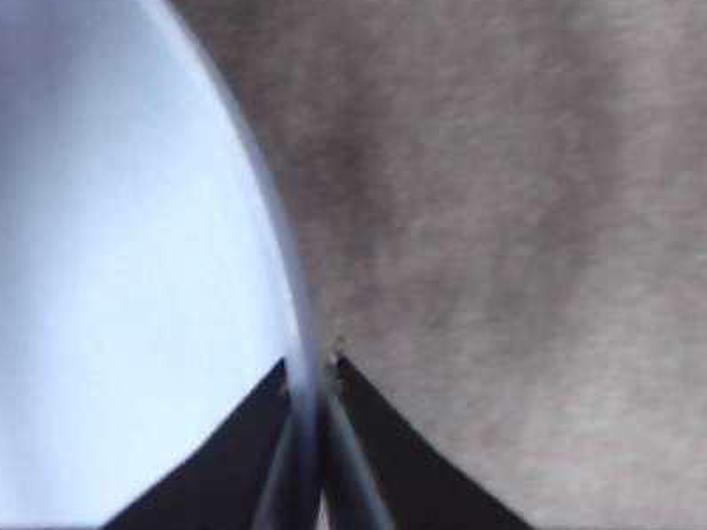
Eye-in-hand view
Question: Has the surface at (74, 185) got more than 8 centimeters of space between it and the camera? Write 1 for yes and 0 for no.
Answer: 1

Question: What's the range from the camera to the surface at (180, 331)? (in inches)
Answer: About 6.4 inches.

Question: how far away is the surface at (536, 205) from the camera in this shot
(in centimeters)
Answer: About 20.4 centimeters.

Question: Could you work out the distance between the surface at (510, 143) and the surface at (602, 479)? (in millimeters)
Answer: About 86 millimeters.

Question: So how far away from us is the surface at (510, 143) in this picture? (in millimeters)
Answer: About 207 millimeters.

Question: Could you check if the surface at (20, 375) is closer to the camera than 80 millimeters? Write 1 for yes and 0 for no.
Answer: 0

